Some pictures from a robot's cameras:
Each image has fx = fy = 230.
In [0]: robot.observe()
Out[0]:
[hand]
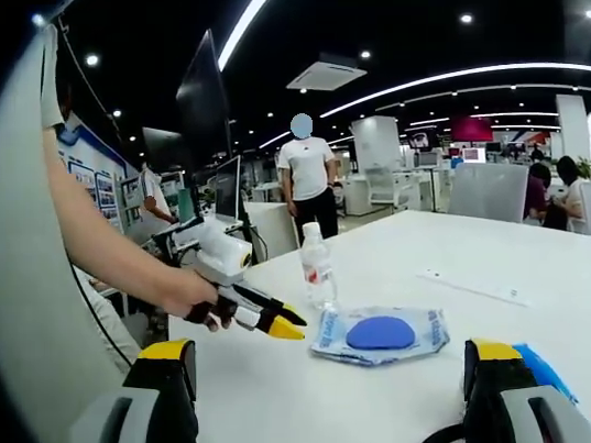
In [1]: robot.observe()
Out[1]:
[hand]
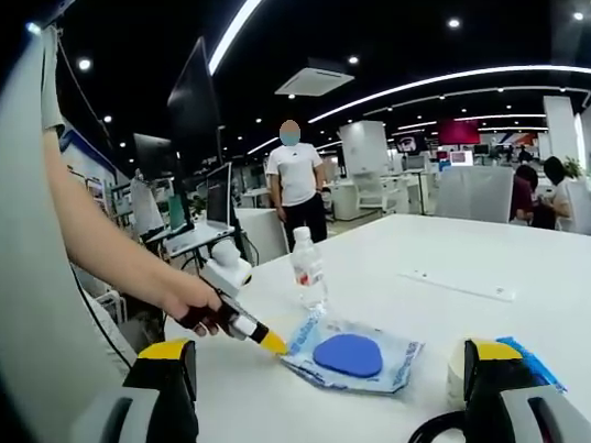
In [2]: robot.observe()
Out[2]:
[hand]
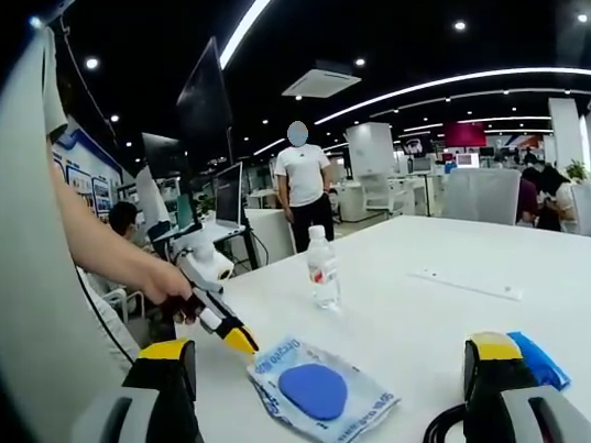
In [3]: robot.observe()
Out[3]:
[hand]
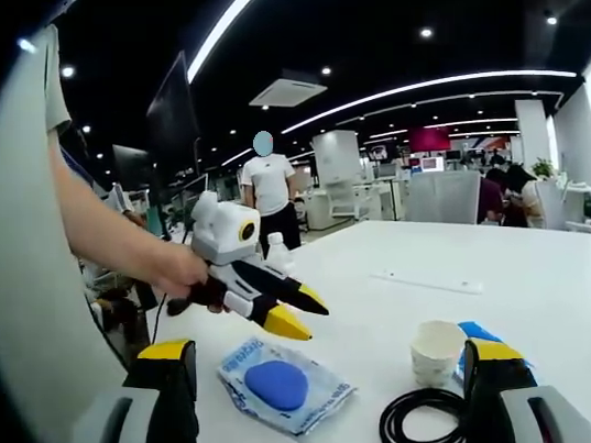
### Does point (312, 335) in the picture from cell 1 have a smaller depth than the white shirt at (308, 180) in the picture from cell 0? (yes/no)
yes

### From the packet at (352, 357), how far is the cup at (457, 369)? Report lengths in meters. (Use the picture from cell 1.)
approximately 0.170 m

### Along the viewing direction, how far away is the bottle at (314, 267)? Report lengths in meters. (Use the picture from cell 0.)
approximately 0.437 m

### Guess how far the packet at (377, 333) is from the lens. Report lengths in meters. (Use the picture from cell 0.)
approximately 0.338 m

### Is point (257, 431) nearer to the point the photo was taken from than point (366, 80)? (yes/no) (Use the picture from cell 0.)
yes

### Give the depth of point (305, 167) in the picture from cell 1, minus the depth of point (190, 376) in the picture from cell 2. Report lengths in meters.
1.873 m

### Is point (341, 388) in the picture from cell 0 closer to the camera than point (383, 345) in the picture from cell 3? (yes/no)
yes

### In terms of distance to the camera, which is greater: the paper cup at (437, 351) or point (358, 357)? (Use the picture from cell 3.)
point (358, 357)

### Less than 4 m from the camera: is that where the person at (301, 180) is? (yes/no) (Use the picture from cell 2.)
yes

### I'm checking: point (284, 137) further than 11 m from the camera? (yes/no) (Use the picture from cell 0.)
no

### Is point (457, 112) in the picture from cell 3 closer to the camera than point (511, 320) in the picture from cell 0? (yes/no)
no

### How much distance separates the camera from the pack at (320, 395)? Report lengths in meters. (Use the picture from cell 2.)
approximately 0.252 m

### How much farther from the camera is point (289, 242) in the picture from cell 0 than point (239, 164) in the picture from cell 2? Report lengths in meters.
1.410 m

